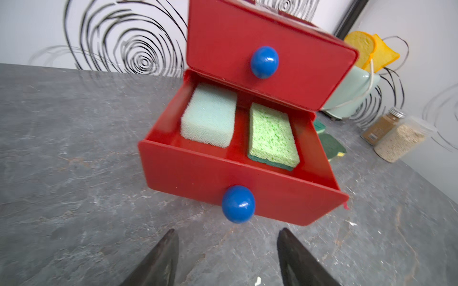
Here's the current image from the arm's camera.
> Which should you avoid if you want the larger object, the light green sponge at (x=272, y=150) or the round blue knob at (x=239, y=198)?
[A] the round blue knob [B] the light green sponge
A
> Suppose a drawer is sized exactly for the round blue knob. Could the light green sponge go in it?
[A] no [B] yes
A
